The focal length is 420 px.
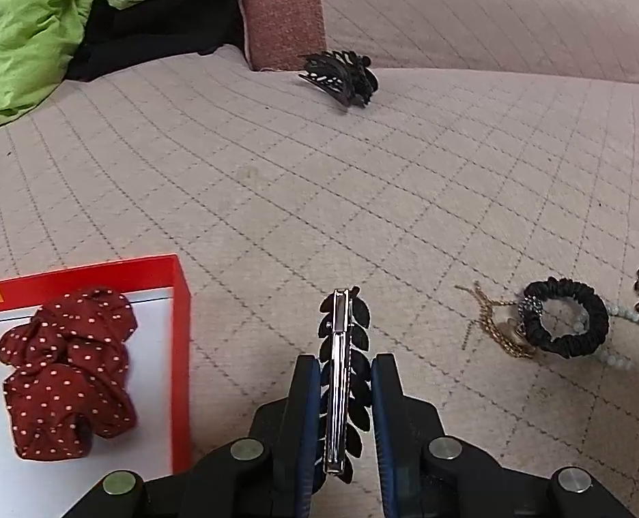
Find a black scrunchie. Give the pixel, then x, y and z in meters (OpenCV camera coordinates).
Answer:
(564, 325), at (0.134, 0.037, 0.200)

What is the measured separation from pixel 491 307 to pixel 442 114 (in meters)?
0.23

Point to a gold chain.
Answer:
(497, 334)

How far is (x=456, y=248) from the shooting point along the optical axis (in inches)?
9.57

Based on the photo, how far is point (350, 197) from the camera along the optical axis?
0.924 feet

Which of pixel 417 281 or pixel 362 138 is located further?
pixel 362 138

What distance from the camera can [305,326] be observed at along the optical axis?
21.0 cm

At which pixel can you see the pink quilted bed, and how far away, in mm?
(418,185), 288 mm

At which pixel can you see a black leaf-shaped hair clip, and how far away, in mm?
(343,349), 124 mm

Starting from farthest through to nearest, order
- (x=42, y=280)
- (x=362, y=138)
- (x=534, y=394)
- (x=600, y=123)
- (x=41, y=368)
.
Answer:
(x=600, y=123) > (x=362, y=138) > (x=42, y=280) > (x=534, y=394) > (x=41, y=368)

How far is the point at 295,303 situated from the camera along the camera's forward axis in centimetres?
22.1

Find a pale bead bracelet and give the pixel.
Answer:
(619, 359)

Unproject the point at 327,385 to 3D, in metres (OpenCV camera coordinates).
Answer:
(0.002, 0.037, 0.118)

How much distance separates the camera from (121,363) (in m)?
0.17

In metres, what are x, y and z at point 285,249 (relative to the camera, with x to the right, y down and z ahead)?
(-0.020, -0.005, 0.249)

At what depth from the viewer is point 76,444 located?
0.448 ft

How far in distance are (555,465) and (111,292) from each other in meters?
0.23

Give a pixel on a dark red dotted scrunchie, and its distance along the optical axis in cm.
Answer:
(66, 373), 14.1 cm

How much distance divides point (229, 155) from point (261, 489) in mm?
293

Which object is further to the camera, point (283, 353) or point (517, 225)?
point (517, 225)

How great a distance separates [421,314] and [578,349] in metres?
0.08

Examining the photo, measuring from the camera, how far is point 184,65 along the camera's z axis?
472 millimetres

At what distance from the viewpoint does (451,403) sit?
0.576 ft
